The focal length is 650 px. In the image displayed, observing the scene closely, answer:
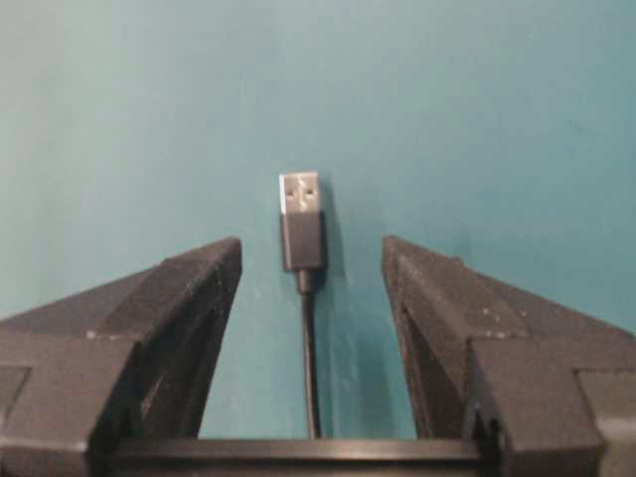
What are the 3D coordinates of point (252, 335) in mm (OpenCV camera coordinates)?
(-17, 24, 176)

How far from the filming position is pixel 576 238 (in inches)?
6.97

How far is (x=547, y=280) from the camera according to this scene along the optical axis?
176 mm

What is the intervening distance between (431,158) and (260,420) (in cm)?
8.7

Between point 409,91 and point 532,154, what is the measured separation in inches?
1.53

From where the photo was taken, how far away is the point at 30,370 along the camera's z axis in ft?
0.252

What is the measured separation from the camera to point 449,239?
17.9cm

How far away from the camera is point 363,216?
0.593ft

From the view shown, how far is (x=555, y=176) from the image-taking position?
18.0cm

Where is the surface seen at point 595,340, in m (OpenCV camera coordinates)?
(0.037, 0.012, 0.085)

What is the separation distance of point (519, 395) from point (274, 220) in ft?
0.374

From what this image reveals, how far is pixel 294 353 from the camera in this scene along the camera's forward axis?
17.5cm

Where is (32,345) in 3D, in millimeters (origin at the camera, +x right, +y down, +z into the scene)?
(-36, 12, 82)

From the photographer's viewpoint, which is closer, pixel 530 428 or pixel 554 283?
pixel 530 428

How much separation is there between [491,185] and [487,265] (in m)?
0.023

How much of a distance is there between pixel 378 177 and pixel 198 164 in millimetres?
51

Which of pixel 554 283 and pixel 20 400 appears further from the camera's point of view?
pixel 554 283

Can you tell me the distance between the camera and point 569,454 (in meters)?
0.068

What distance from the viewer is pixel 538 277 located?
0.577 feet

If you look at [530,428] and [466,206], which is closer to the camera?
[530,428]

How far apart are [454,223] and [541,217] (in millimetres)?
24
